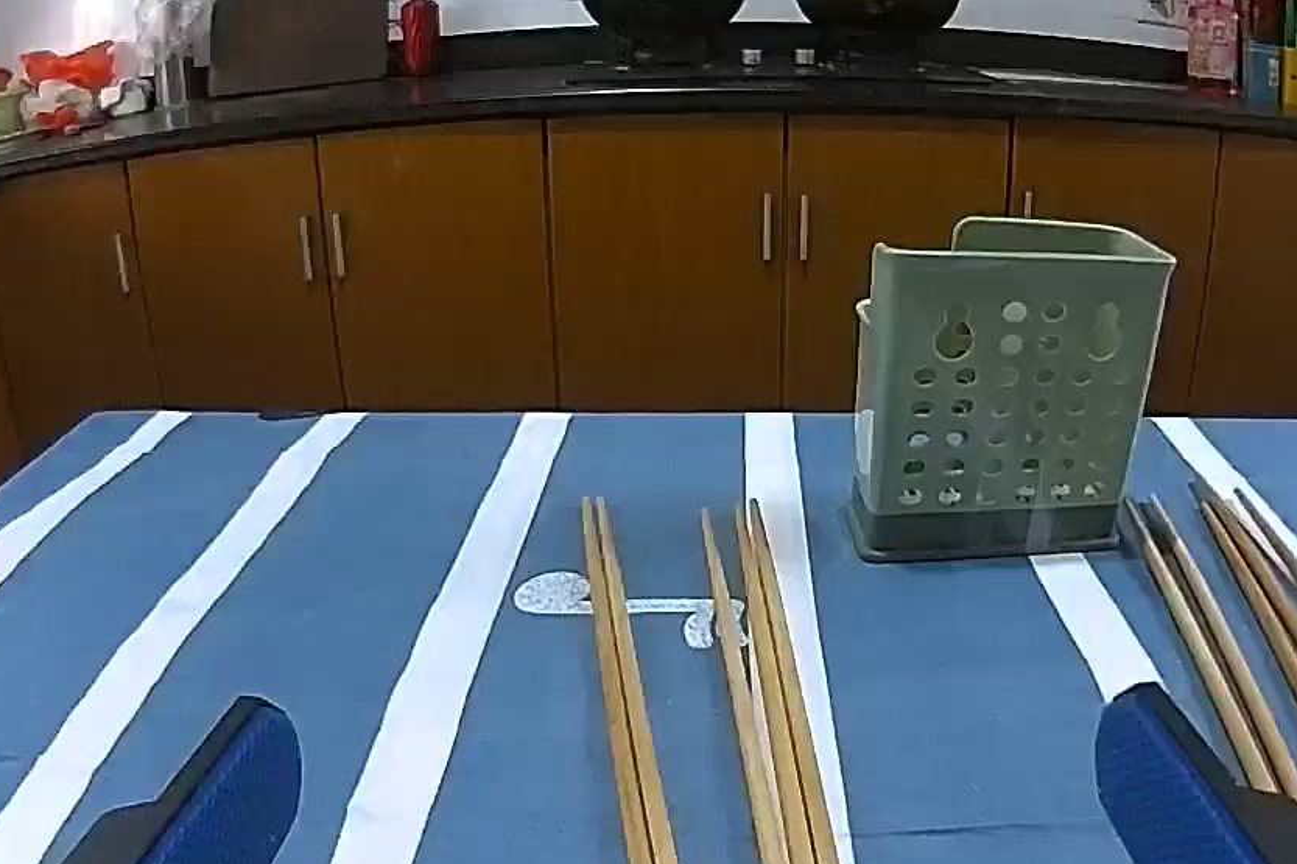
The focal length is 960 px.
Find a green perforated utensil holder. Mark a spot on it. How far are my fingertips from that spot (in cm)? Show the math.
Where the fingertips would meet: pixel (696, 675), depth ≈ 13.1 cm
Green perforated utensil holder: pixel (1009, 344), depth ≈ 39.0 cm
Ahead = object depth - fingertip depth = 39.0 - 13.1 = 25.9 cm
Right of the fingertips ≈ 13.1 cm
Down from the fingertips ≈ -6.8 cm
Total distance = √(ahead² + right² + down²) = √(25.9² + 13.1² + (-6.8)²) = 29.8 cm
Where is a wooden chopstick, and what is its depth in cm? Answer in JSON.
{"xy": [723, 611], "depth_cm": 38.9}
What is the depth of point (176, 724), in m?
0.310
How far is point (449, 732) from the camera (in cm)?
32.1
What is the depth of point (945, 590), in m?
0.407
